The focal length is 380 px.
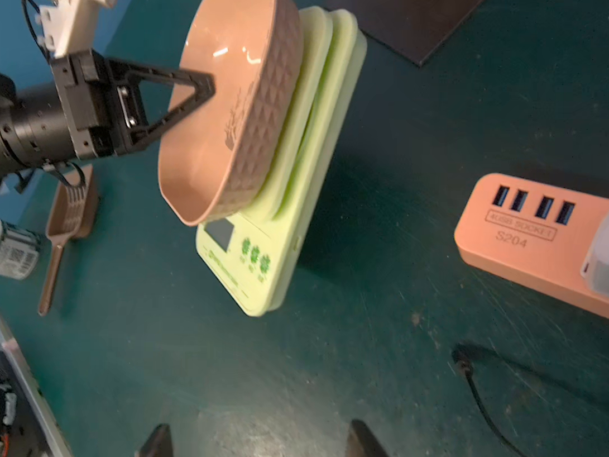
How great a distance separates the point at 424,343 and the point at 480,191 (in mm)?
96

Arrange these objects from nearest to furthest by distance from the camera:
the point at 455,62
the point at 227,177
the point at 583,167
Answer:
the point at 227,177
the point at 583,167
the point at 455,62

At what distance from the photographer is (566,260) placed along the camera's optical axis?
0.713 feet

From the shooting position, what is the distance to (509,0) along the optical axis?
317 mm

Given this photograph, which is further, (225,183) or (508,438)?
(508,438)

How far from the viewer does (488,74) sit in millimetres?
304

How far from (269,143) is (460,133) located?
16.8 cm

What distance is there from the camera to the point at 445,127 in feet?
1.000

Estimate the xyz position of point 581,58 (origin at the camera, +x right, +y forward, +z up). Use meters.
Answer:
(0.180, 0.280, 0.104)

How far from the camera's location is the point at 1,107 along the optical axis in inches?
9.34

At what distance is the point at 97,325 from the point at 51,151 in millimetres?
237

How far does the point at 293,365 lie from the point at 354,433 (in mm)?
205

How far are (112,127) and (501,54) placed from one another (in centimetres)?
29.1

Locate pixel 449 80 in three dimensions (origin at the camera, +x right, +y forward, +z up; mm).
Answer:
(110, 317, 108)

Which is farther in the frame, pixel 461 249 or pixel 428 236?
pixel 428 236

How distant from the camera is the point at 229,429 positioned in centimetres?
30.0

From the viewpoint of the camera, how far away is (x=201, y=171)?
0.908ft

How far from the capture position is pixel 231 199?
0.195 meters

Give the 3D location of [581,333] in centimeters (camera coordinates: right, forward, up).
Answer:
(15.0, 23.0, -5.5)

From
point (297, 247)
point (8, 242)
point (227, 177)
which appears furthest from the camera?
point (8, 242)

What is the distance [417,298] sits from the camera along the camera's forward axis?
0.272 meters

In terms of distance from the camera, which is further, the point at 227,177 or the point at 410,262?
the point at 410,262

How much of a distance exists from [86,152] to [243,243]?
12.6cm
